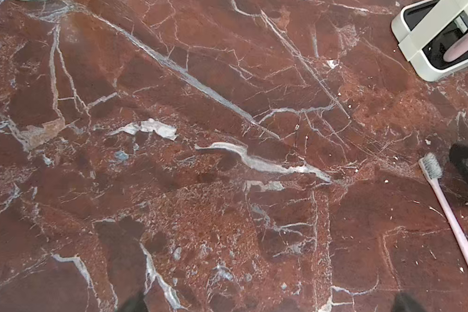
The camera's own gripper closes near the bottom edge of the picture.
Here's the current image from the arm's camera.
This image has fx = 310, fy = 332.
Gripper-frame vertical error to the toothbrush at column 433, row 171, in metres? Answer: down: 0.083 m
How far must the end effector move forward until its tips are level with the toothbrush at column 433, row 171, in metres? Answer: 0.198 m
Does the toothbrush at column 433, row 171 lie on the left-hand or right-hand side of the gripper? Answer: right
